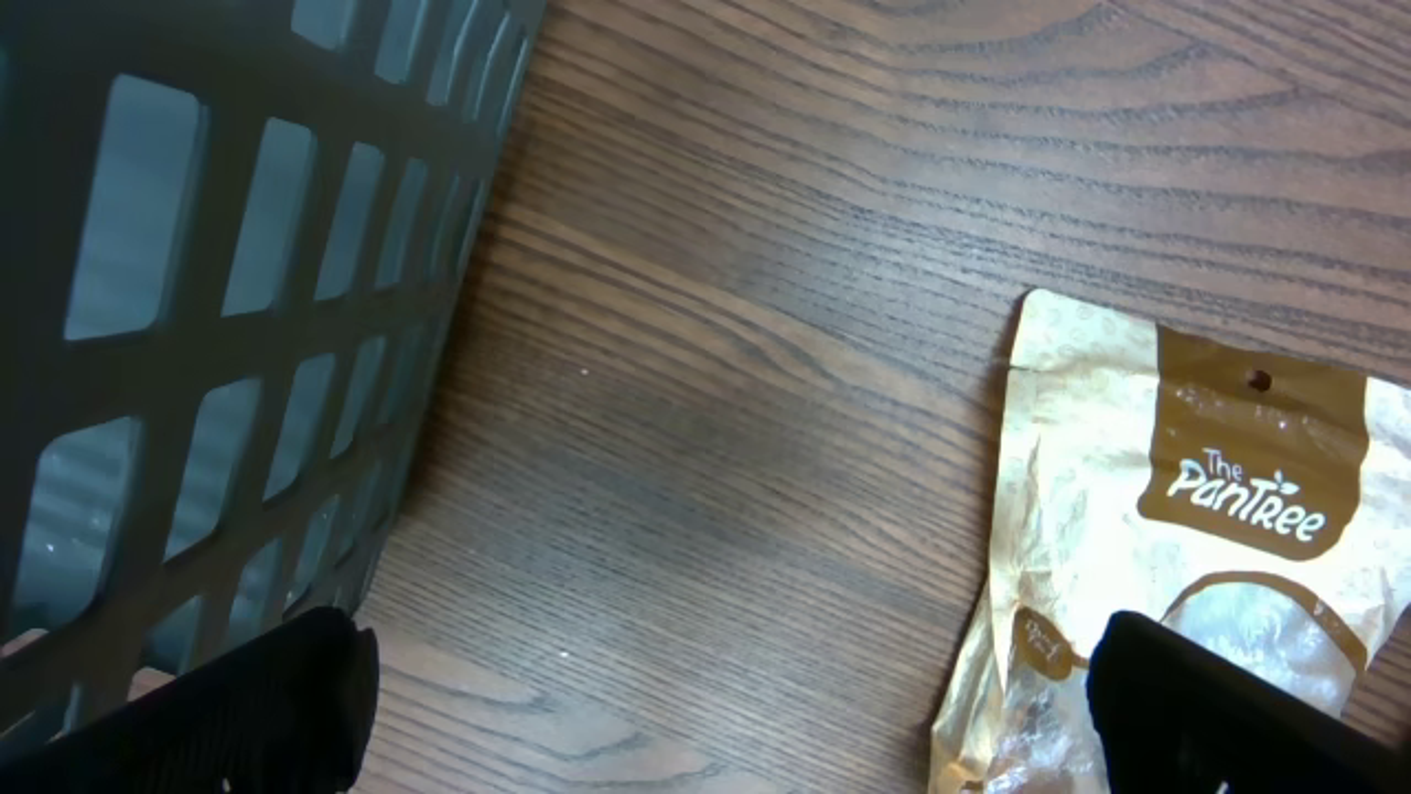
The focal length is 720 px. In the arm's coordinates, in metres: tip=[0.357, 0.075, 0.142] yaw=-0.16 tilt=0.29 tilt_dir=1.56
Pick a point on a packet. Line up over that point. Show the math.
Packet: at (1202, 508)
Spot straight below the gripper: (725, 425)
Gap right in the image ≈ 0.154 m
Gap up in the image ≈ -0.022 m
Image right, in the arm's axes = (cos(yaw), sin(yaw)) = (cos(-0.16), sin(-0.16)) = (0.987, -0.159)
Image up, in the arm's axes = (-sin(yaw), cos(yaw)) = (0.159, 0.987)
Move = gap right × image right + gap up × image up = 0.154 × (0.987, -0.159) + (-0.022) × (0.159, 0.987) = (0.148, -0.046) m
Goal = tip + move = (0.357, 0.075) + (0.148, -0.046) = (0.505, 0.029) m
Distance to move = √(0.148² + (-0.046)²) = 0.155 m
Lined up to begin with (within 0.02 m)? 0.155 ≥ 0.02, so no
